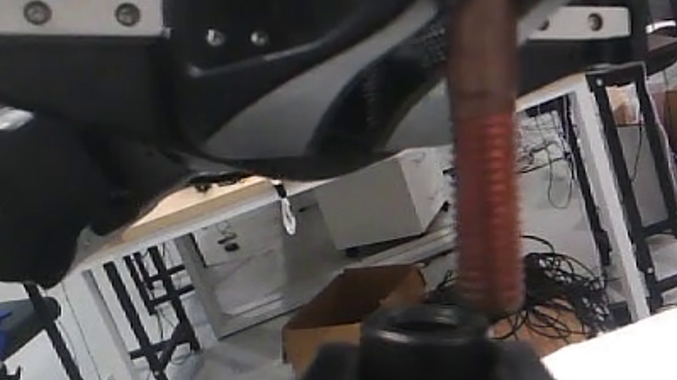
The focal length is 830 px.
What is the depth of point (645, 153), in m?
2.509
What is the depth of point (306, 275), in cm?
318.3
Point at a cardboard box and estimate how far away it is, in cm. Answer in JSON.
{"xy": [331, 318], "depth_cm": 241.9}
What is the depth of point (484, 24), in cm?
10.9
